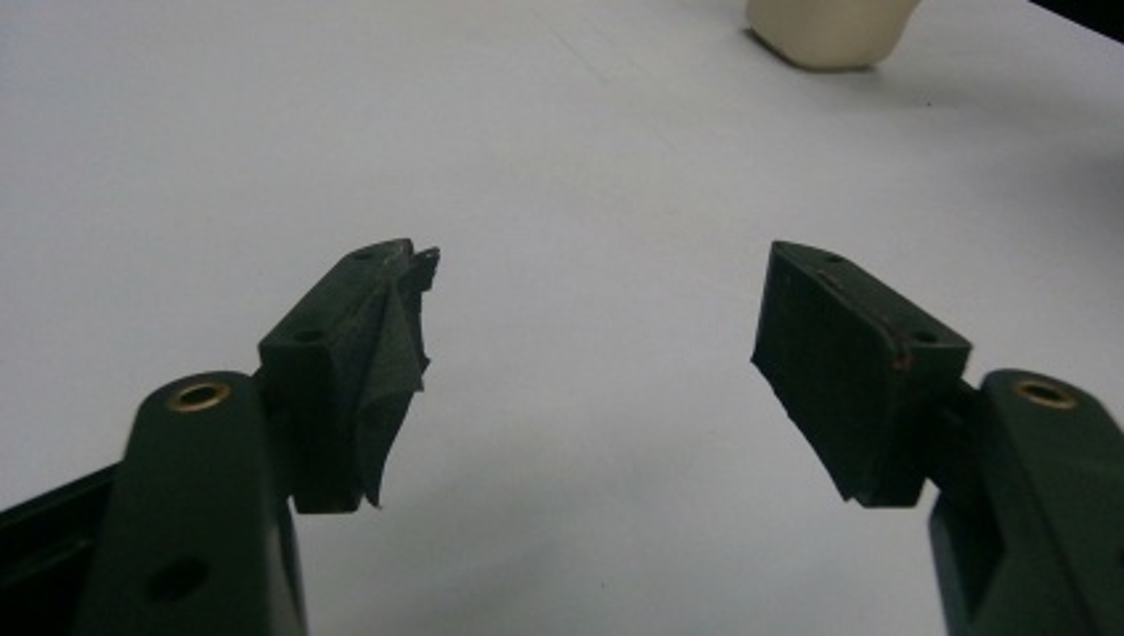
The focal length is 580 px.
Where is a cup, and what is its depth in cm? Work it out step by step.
Location: (828, 33)
Edges: (754, 35), (899, 35)
Apparent size = 899 - 754 = 145 px
Physical size: about 8.8 cm
Distance from the camera = focal length * physical size / apparent size = 580 * 8.8 / 145 = 35.2 cm
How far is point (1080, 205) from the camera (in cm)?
29.3
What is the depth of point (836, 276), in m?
0.09
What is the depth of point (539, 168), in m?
0.25
